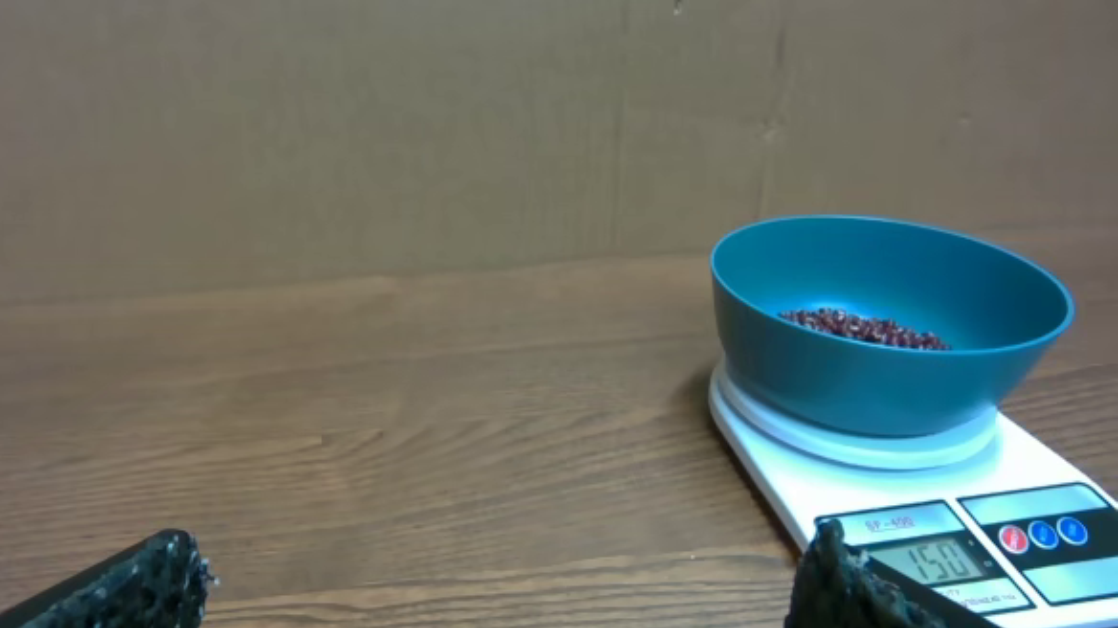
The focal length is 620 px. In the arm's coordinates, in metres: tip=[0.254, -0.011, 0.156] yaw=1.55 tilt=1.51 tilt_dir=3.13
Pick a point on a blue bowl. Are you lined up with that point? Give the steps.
Blue bowl: at (912, 274)
Where the gripper would land if it went straight down: below the picture
Offset right in the picture: about 0.247 m
Offset up in the picture: about 0.291 m
Picture right, in the arm's axes = (cos(yaw), sin(yaw)) = (cos(1.55), sin(1.55)) = (0.021, 1.000)
Picture up, in the arm's axes = (-sin(yaw), cos(yaw)) = (-1.000, 0.021)
Move = offset right * picture right + offset up * picture up = 0.247 * (0.021, 1.000) + 0.291 * (-1.000, 0.021) = (-0.286, 0.253) m
Target = tip + move = (0.254, -0.011) + (-0.286, 0.253) = (-0.032, 0.242) m
Distance to move = sqrt((-0.286)^2 + 0.253^2) = 0.382 m
Lined up (within 0.02 m)? 0.382 >= 0.02, so no
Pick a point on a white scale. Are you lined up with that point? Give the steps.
White scale: at (961, 504)
Where the gripper would land if it went straight down: below the picture
Offset right in the picture: about 0.211 m
Offset up in the picture: about 0.152 m
Picture right, in the arm's axes = (cos(yaw), sin(yaw)) = (cos(1.55), sin(1.55)) = (0.021, 1.000)
Picture up, in the arm's axes = (-sin(yaw), cos(yaw)) = (-1.000, 0.021)
Move = offset right * picture right + offset up * picture up = 0.211 * (0.021, 1.000) + 0.152 * (-1.000, 0.021) = (-0.148, 0.214) m
Target = tip + move = (0.254, -0.011) + (-0.148, 0.214) = (0.106, 0.203) m
Distance to move = sqrt((-0.148)^2 + 0.214^2) = 0.260 m
Lined up (within 0.02 m)? 0.260 >= 0.02, so no
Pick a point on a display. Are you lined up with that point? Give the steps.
Display: at (933, 561)
Where the gripper would land if it went straight down: below the picture
Offset right in the picture: about 0.181 m
Offset up in the picture: about 0.123 m
Picture right, in the arm's axes = (cos(yaw), sin(yaw)) = (cos(1.55), sin(1.55)) = (0.021, 1.000)
Picture up, in the arm's axes = (-sin(yaw), cos(yaw)) = (-1.000, 0.021)
Move = offset right * picture right + offset up * picture up = 0.181 * (0.021, 1.000) + 0.123 * (-1.000, 0.021) = (-0.119, 0.184) m
Target = tip + move = (0.254, -0.011) + (-0.119, 0.184) = (0.135, 0.173) m
Distance to move = sqrt((-0.119)^2 + 0.184^2) = 0.219 m
Lined up (within 0.02 m)? 0.219 >= 0.02, so no
